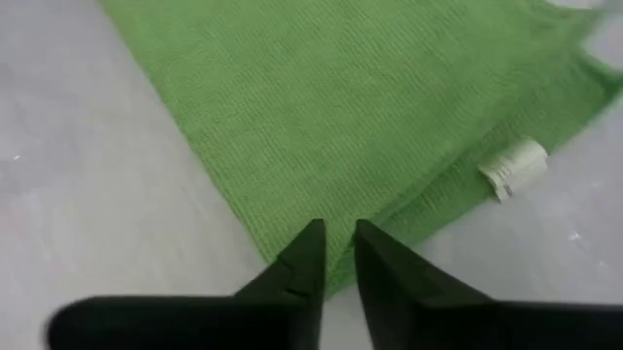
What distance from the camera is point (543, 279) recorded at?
0.122m

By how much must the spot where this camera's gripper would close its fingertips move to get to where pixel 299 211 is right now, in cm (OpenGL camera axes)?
(-1.6, 0.4, -2.4)

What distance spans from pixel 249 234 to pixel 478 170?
99mm

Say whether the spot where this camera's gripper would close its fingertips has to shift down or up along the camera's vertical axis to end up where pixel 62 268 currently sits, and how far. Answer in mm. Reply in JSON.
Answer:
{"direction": "down", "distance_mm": 28}

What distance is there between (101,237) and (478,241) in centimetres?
17.3

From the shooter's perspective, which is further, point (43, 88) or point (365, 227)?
point (43, 88)

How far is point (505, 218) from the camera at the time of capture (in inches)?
4.97

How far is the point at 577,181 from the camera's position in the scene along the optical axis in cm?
12.3

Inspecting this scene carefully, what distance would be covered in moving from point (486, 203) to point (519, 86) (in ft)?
0.163

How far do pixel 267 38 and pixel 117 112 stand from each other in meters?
0.086

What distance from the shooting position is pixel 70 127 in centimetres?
16.3

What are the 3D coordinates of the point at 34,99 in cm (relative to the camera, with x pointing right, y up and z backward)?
(-15.1, 4.2, -16.9)

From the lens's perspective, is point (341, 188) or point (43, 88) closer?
point (341, 188)

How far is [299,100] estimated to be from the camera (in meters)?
0.143

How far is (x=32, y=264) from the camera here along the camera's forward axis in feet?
0.518

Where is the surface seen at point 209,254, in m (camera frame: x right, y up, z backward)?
(-0.047, -0.036, -0.144)

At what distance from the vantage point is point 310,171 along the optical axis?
13.6cm

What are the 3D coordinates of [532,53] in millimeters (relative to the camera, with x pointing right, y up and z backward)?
(90, 50, -127)

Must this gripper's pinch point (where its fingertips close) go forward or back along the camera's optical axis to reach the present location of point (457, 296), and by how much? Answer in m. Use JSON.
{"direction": "back", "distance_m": 0.051}

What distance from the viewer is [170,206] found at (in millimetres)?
149

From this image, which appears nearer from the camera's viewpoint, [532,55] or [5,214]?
[532,55]

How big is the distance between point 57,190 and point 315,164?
5.31 inches

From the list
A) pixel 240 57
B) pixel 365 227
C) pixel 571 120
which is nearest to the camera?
pixel 365 227

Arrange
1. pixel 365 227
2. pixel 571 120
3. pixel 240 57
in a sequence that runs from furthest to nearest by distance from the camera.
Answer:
pixel 240 57, pixel 571 120, pixel 365 227

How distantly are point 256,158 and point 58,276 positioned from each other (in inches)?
4.64

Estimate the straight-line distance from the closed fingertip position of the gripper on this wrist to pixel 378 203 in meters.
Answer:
0.026

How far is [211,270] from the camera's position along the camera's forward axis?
14.3 cm
